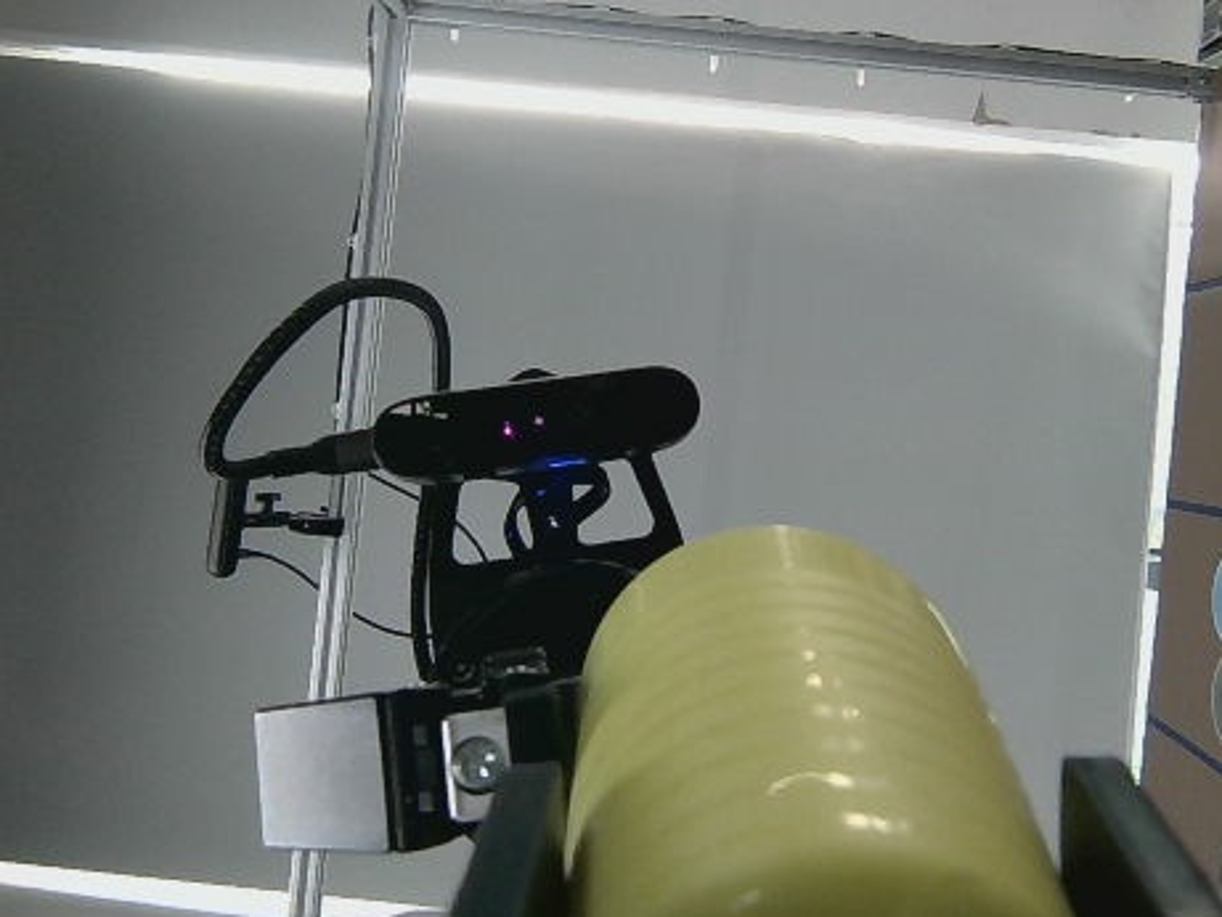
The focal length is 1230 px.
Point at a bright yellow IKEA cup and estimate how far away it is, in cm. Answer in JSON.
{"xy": [807, 841], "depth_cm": 11.2}
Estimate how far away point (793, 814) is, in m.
0.12
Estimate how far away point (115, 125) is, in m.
2.21
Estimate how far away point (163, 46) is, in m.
2.21
